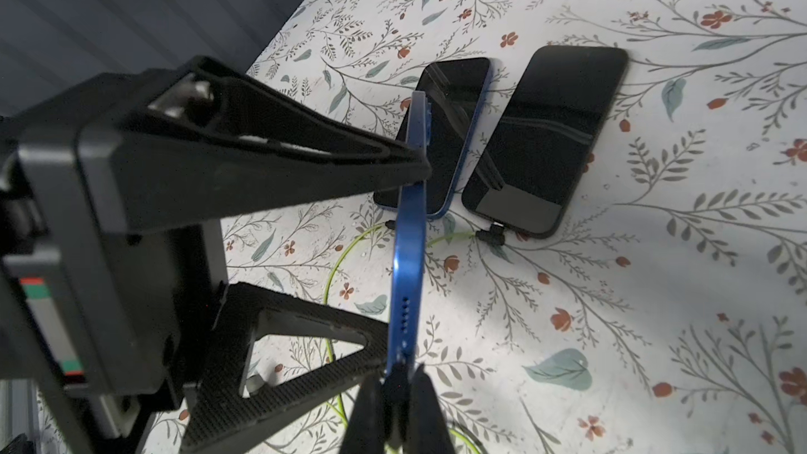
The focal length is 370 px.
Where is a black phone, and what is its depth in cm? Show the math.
Location: (531, 165)
Edges: (503, 224), (584, 47)
Size in the image = √((584 − 503)² + (224 − 47)²) = 195 px
True size ≈ 14.8 cm
Depth = focal length × true size ÷ size in the image = 370 × 14.8 ÷ 195 = 28.1 cm
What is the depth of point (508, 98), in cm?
31.3
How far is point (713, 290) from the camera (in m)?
0.19
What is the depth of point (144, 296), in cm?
9.3
